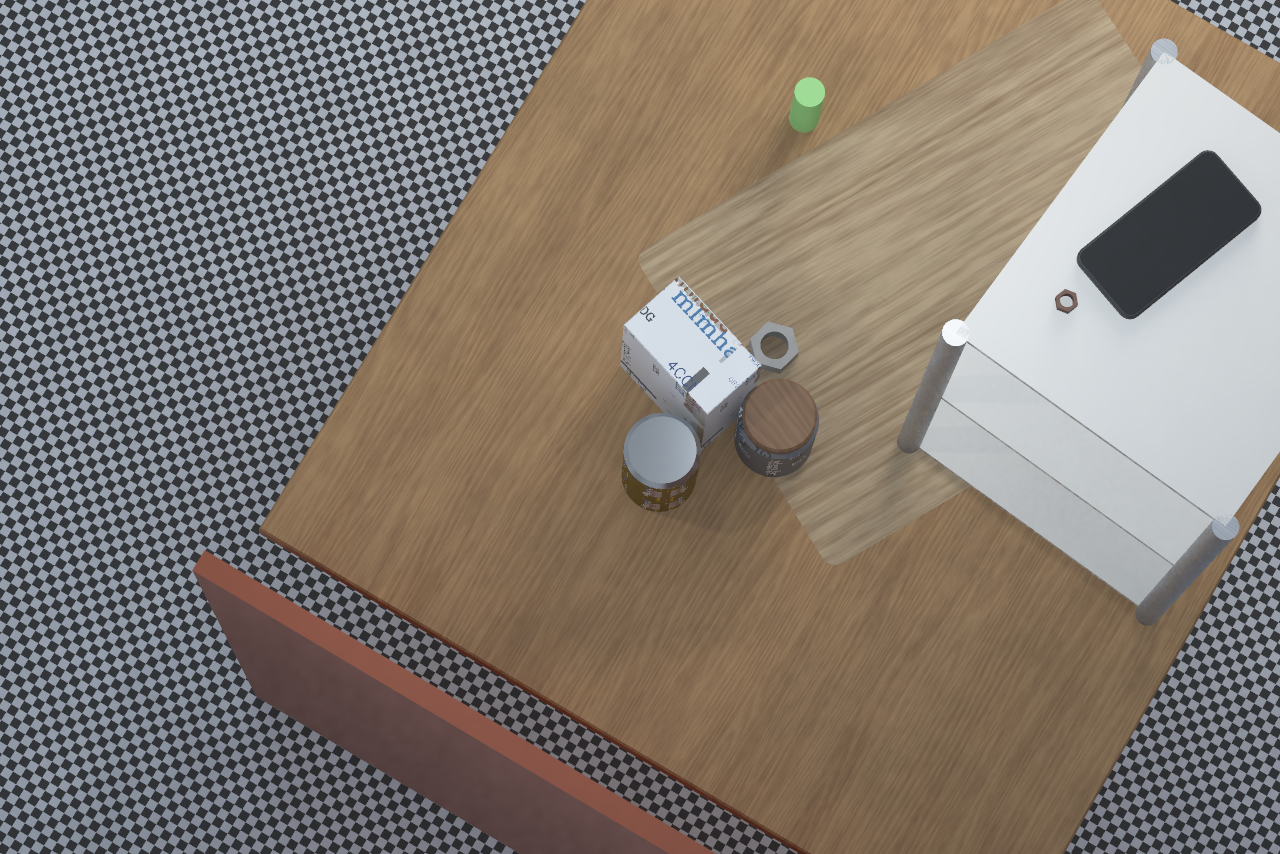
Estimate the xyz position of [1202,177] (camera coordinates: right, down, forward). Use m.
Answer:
(0.440, -0.195, 3.426)

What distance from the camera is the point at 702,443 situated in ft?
12.50

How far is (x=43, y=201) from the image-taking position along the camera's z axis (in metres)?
4.58

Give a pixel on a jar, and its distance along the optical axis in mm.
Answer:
(776, 428), 3736 mm

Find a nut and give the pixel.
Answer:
[1071, 296]

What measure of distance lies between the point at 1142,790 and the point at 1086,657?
27.49 inches

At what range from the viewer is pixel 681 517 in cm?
383.4

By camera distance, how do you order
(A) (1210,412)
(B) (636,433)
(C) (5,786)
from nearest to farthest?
(A) (1210,412) < (B) (636,433) < (C) (5,786)

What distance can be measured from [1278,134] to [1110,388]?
9.68 inches

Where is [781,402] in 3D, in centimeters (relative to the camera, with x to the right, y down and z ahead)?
(12.1, -2.1, 374.1)

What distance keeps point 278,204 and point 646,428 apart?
969 mm

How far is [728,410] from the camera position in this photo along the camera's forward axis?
376.0 centimetres

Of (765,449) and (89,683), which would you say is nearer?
(765,449)

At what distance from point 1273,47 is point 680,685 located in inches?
48.02

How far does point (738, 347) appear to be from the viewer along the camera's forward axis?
3.69 m

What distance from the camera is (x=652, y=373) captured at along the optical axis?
375.1 cm

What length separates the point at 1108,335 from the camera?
3409 millimetres

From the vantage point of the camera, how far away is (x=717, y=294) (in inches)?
152.47

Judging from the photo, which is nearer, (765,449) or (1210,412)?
(1210,412)
